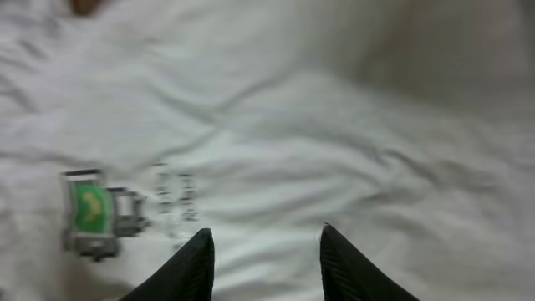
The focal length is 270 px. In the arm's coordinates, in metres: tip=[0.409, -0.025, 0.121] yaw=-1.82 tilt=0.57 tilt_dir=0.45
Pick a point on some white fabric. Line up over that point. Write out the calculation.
White fabric: pixel (338, 109)
Where the gripper would land: (328, 193)
Gap right in the image ≈ 0.008 m
Gap up in the image ≈ 0.066 m
Image right, in the arm's axes = (cos(yaw), sin(yaw)) = (cos(-1.82), sin(-1.82)) = (-0.247, -0.969)
Image up, in the arm's axes = (-sin(yaw), cos(yaw)) = (0.969, -0.247)
Move = gap right × image right + gap up × image up = 0.008 × (-0.247, -0.969) + 0.066 × (0.969, -0.247) = (0.062, -0.024) m
Target = tip + move = (0.409, -0.025) + (0.062, -0.024) = (0.471, -0.049) m
Length of the move = √(0.062² + (-0.024)²) = 0.066 m
Lined up before moving (within 0.02 m)? 0.066 ≥ 0.02, so no
